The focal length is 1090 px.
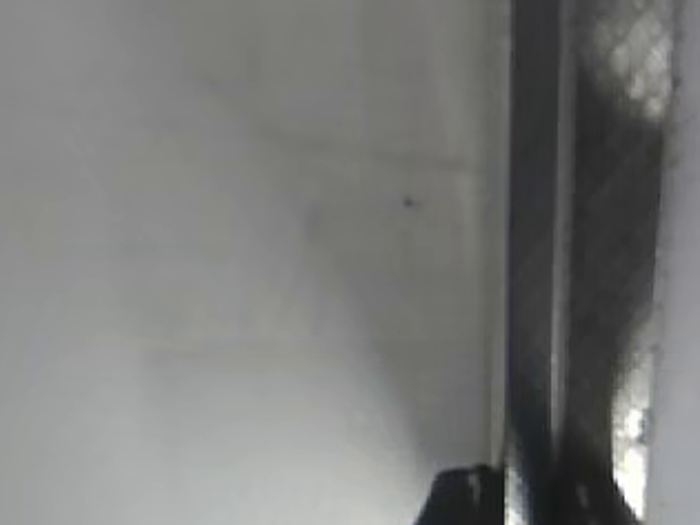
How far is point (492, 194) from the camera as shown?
0.109 metres

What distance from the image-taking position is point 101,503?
13.1 centimetres

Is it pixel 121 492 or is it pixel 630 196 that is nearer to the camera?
pixel 630 196

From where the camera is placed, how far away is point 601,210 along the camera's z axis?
10.7cm

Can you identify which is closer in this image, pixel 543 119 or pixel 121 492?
pixel 543 119

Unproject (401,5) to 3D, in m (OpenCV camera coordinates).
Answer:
(0.005, -0.024, 0.104)

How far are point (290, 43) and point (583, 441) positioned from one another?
0.169ft

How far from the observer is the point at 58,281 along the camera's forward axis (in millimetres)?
122

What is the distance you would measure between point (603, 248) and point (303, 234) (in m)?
0.032

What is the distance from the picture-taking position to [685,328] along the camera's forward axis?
0.369ft

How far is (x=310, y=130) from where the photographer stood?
0.371ft

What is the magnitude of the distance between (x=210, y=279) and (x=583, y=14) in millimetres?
49

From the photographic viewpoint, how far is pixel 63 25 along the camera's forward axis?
4.41 inches

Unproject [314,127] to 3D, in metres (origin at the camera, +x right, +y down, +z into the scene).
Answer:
(-0.004, -0.014, 0.113)

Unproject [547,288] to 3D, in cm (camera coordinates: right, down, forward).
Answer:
(2.0, 0.3, 11.1)

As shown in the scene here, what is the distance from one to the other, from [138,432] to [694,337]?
0.206 feet

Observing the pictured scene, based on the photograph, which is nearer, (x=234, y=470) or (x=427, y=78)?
(x=427, y=78)

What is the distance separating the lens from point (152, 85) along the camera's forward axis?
11.4 centimetres

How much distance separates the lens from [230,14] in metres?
0.110

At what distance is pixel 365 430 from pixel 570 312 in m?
0.029
